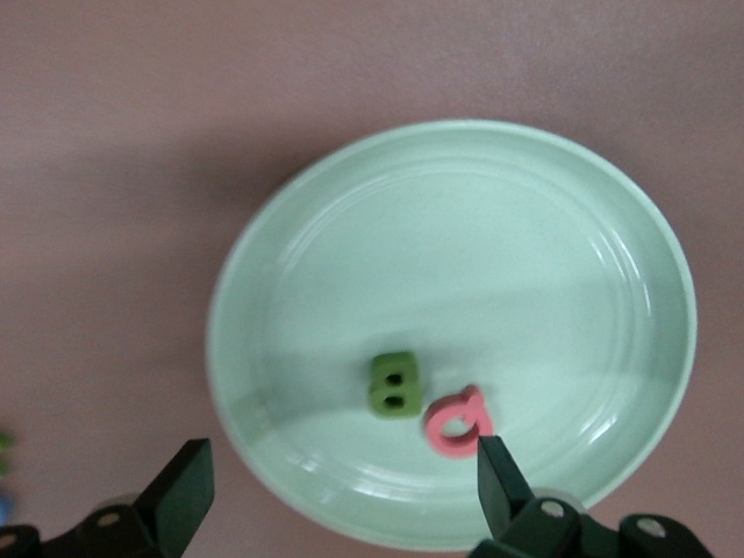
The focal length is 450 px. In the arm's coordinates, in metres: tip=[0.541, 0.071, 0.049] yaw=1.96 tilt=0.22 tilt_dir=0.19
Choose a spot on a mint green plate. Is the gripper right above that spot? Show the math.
Mint green plate: pixel (349, 173)
Going straight down, the gripper lands at: (355, 371)
Gap right in the image ≈ 0.000 m
Gap up in the image ≈ 0.093 m
Image right, in the arm's axes = (cos(yaw), sin(yaw)) = (cos(1.96), sin(1.96)) = (-0.379, 0.925)
Image up, in the arm's axes = (-sin(yaw), cos(yaw)) = (-0.925, -0.379)
Move = gap right × image right + gap up × image up = 0.000 × (-0.379, 0.925) + 0.093 × (-0.925, -0.379) = (-0.086, -0.035) m
New position = tip + move = (0.541, 0.071) + (-0.086, -0.035) = (0.455, 0.036) m
Length of the move = √((-0.086)² + (-0.035)²) = 0.093 m
Lined up (within 0.02 m)? 0.093 ≥ 0.02, so no
